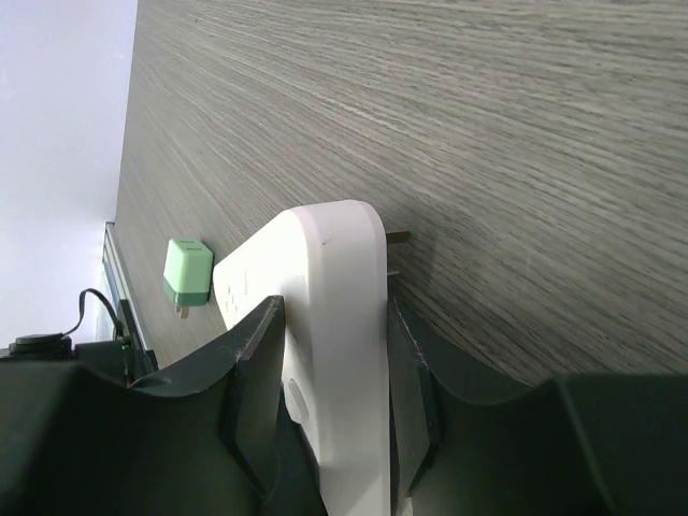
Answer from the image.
What is the distance between the camera and the surface at (202, 291)?
A) 52 centimeters
B) 33 centimeters
=> B
At what distance from the camera does the surface at (443, 45) appear?
A) 9 centimeters
B) 15 centimeters
C) 4 centimeters
D) 6 centimeters
=> B
what is distance of the surface at (627, 17) to the camera
A) 10 centimeters
B) 6 centimeters
C) 28 centimeters
D) 17 centimeters
=> A
Give the 3D distance separating the surface at (627, 17) and the surface at (608, 261).
A) 11 centimeters
B) 3 centimeters
C) 21 centimeters
D) 6 centimeters
=> D
